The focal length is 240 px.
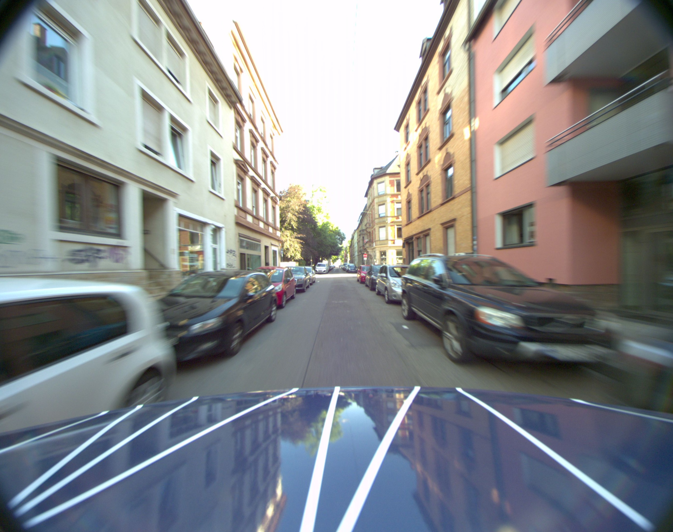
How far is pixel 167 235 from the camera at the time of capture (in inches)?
316

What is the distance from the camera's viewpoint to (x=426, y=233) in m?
16.5

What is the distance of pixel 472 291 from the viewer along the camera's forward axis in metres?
3.94

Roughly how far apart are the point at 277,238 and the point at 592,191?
65.0 feet

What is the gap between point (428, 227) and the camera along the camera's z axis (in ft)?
53.2

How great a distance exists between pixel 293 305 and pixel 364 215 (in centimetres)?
4477

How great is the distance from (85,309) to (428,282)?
203 inches

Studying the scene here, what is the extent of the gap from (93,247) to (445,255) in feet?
47.7

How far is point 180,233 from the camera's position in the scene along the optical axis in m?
9.01

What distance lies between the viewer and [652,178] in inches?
217

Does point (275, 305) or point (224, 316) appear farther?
point (275, 305)

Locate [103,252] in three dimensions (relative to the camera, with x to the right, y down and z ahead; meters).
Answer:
(-5.81, -0.41, 5.87)

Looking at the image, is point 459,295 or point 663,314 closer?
point 459,295

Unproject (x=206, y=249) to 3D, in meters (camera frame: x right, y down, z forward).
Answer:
(-5.90, -0.87, 10.59)

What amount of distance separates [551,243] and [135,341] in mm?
9408

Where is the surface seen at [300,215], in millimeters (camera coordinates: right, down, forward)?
(-6009, -8477, 38035)

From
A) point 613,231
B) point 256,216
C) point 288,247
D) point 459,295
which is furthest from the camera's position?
point 288,247

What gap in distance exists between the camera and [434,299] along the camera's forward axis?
445 centimetres

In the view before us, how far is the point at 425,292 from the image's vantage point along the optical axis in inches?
197

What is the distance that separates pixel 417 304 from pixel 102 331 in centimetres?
508

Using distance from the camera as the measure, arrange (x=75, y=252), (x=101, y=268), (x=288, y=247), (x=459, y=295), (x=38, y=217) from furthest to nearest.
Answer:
(x=288, y=247)
(x=101, y=268)
(x=75, y=252)
(x=38, y=217)
(x=459, y=295)

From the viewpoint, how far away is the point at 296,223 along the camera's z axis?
3854 centimetres

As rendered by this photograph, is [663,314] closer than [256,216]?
Yes
